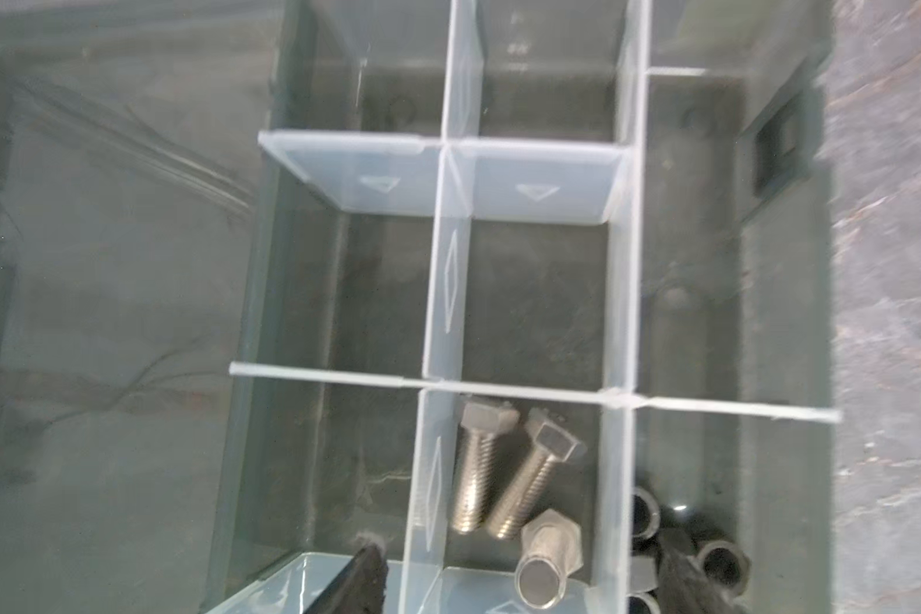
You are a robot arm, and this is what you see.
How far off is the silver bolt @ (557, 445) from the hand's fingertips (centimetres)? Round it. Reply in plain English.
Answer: From the end effector fingertips to the silver bolt @ (557, 445) it is 6 cm.
